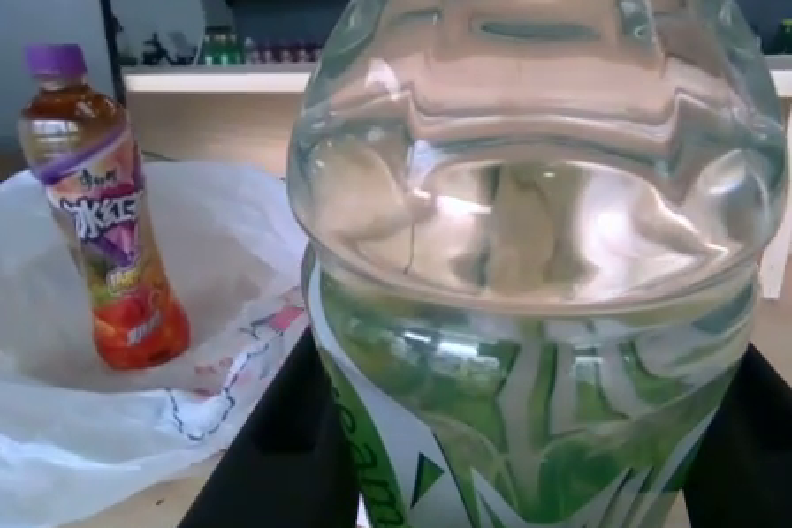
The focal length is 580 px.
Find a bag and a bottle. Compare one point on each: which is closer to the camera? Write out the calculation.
Bag: pixel (46, 433), depth ~ 31.5 cm
Bottle: pixel (75, 131), depth ~ 37.1 cm
Comparison: 31.5 < 37.1
Closer: bag
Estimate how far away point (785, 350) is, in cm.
42.3
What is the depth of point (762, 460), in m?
0.08
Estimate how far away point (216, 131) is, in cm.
77.8
